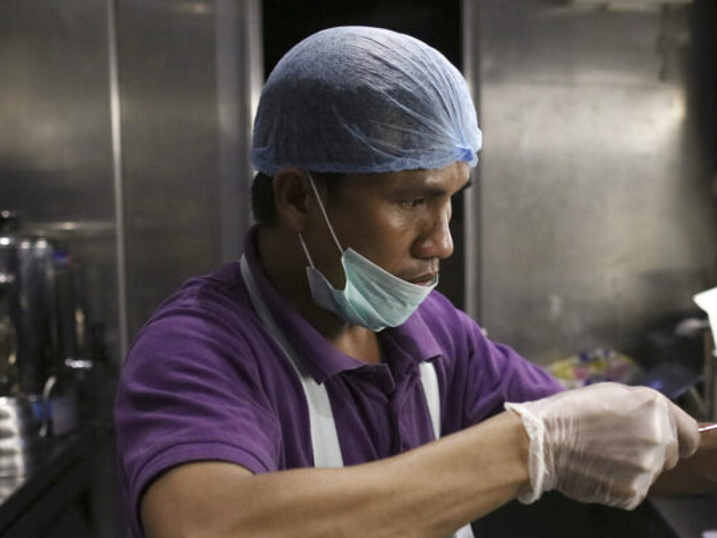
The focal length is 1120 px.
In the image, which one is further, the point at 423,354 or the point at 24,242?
the point at 24,242

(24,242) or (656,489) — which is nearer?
(656,489)

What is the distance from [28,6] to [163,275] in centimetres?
91

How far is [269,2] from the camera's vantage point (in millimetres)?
4095

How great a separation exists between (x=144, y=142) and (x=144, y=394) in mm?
2500

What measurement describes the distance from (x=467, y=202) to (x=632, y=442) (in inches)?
92.1

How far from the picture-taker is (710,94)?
11.2ft

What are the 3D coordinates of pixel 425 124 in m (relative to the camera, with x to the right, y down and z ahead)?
(0.08, -0.17, 1.33)

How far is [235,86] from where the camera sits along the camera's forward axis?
3.58 m

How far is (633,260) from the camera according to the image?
3.48 meters

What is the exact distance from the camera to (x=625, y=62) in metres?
3.43

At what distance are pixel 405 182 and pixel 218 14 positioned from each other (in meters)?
2.37

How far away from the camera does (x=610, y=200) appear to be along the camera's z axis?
11.4 ft

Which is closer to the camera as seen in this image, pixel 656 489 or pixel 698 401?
pixel 656 489

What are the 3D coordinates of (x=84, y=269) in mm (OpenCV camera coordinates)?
(-856, 4, 3578)

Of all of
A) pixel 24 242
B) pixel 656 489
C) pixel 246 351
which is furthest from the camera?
pixel 24 242

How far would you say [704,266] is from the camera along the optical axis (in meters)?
3.47

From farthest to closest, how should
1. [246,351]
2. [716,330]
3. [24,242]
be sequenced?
[24,242] > [716,330] > [246,351]

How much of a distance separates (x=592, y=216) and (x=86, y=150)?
159 centimetres

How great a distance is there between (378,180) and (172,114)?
2336 millimetres

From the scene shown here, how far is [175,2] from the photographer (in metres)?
3.57

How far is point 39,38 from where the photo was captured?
3563mm

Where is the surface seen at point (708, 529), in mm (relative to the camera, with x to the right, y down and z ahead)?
(726, 539, 2252)
